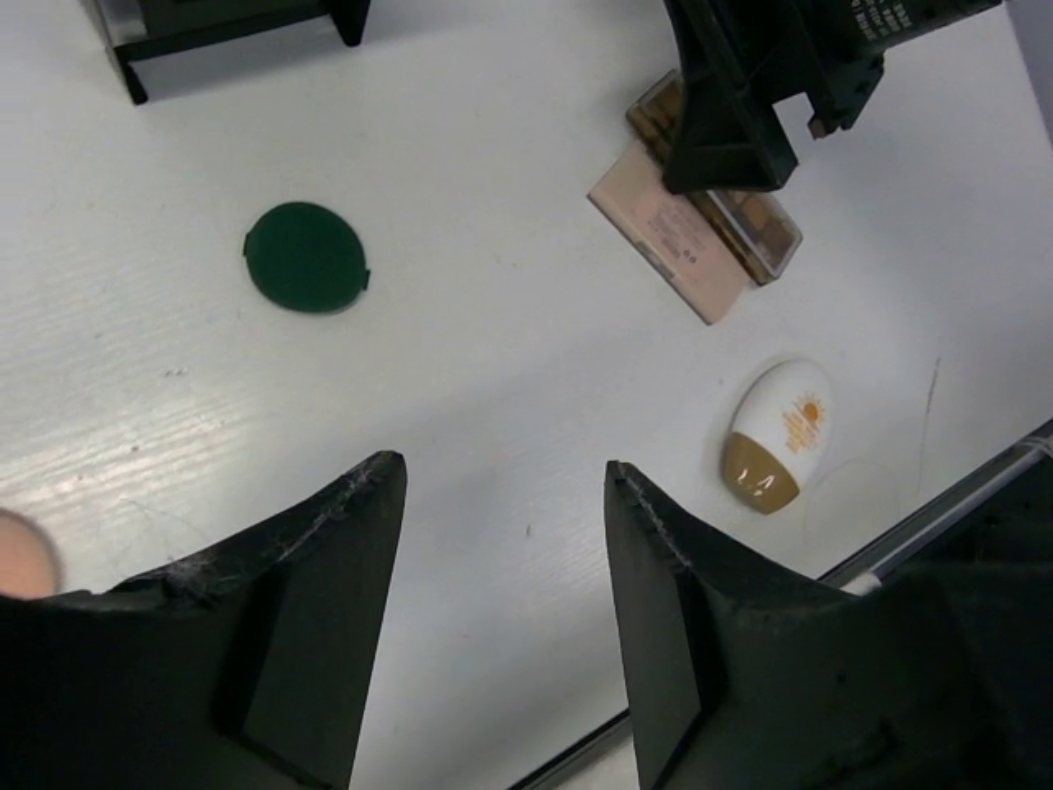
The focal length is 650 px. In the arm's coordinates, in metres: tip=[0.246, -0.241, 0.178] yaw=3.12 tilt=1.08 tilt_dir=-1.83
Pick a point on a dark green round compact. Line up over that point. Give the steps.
Dark green round compact: at (305, 255)
Spot straight below the gripper: (371, 483)
Error right in the image ≈ -0.036 m
Error up in the image ≈ 0.101 m
Image right, in the arm's axes = (cos(yaw), sin(yaw)) = (cos(3.12), sin(3.12)) = (-1.000, 0.022)
Image up, in the arm's axes = (-sin(yaw), cos(yaw)) = (-0.022, -1.000)
Move = error right * image right + error up * image up = -0.036 * (-1.000, 0.022) + 0.101 * (-0.022, -1.000) = (0.034, -0.102) m
Goal = tip + move = (0.246, -0.241) + (0.034, -0.102) = (0.280, -0.343) m
Distance to move = sqrt(0.034^2 + (-0.102)^2) = 0.108 m
Lined up before moving (within 0.02 m)? 0.108 >= 0.02, so no
